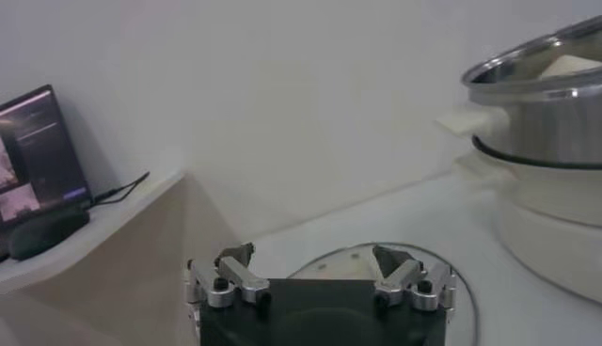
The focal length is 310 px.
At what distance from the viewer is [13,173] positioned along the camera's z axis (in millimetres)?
628

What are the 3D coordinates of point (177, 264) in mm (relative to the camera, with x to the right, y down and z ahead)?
(-297, 214, 732)

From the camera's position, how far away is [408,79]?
57.4cm

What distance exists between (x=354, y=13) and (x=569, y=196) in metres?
0.441

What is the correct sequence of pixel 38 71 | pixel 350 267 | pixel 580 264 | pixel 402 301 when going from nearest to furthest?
pixel 402 301
pixel 580 264
pixel 350 267
pixel 38 71

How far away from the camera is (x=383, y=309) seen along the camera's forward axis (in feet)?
0.466

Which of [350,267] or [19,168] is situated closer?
[350,267]

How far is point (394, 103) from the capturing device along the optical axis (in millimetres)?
591

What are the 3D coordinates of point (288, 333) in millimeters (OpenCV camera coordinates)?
(-6, 64, 125)

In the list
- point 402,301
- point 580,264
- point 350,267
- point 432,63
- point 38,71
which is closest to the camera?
point 402,301

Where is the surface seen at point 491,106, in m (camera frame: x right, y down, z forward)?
(0.174, -0.062, 0.283)

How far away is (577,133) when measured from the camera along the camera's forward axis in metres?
0.226

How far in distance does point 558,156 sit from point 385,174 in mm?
393

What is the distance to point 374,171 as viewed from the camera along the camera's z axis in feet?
2.085

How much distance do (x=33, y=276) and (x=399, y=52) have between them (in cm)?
62.6

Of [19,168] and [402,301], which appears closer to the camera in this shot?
[402,301]

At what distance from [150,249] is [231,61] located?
0.468 meters

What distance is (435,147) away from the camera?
61.1cm

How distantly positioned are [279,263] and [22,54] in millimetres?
648

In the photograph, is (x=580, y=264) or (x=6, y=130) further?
(x=6, y=130)

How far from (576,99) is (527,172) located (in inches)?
2.97

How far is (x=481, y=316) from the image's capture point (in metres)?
0.318

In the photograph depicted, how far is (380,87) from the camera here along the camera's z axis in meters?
0.583
